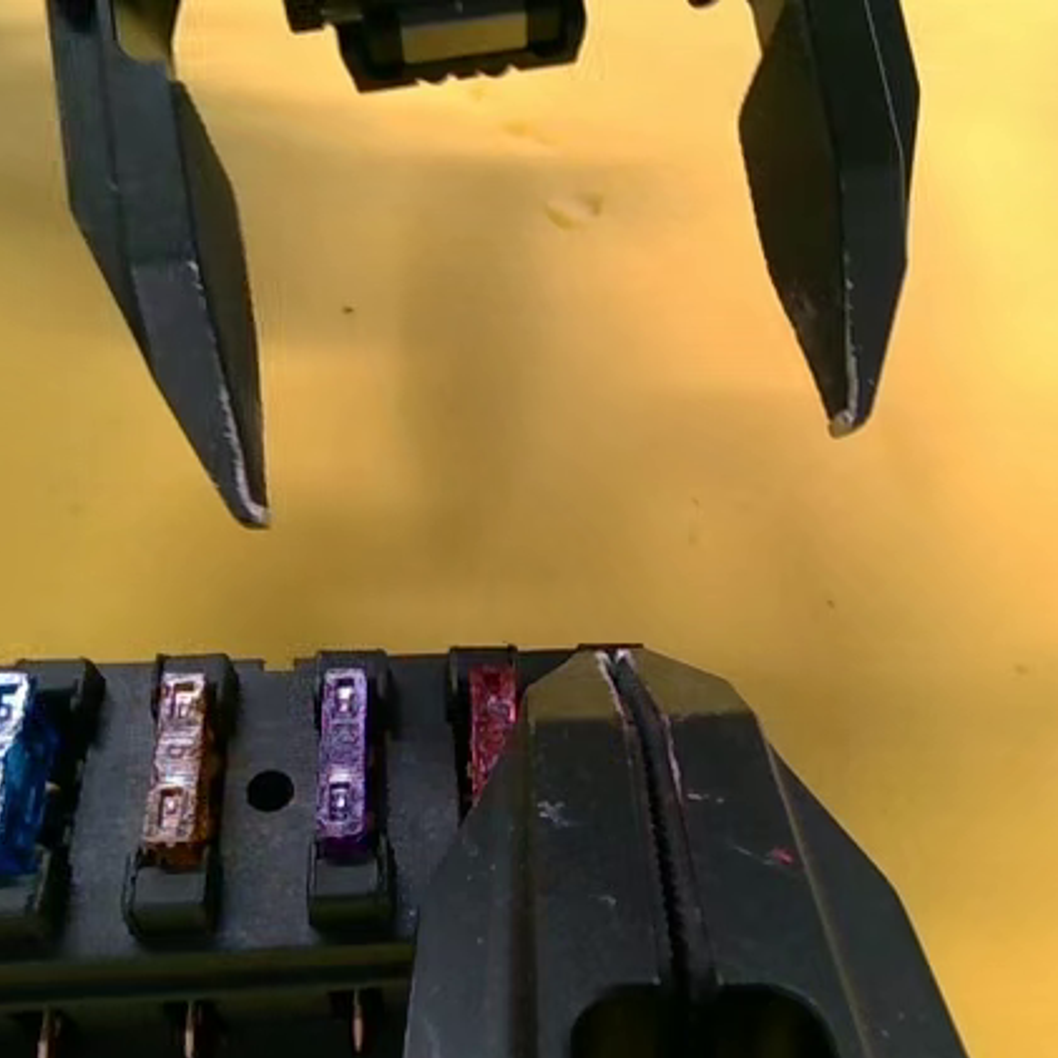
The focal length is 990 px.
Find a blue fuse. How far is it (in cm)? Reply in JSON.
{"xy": [1, 802], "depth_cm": 10.1}
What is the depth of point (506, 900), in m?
0.063
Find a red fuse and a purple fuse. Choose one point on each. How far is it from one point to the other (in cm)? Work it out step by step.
Red fuse: at (179, 823), depth ≈ 10.5 cm
Purple fuse: at (345, 697), depth ≈ 11.6 cm
Difference across the image ≈ 2.0 cm
Depth difference = 11.6 - 10.5 = 1.1 cm
Straight-line distance = √(difference across the image² + depth difference²) = √(2.0² + 1.1²) = 2.3 cm
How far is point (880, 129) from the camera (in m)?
0.117
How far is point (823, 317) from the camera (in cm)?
12.5
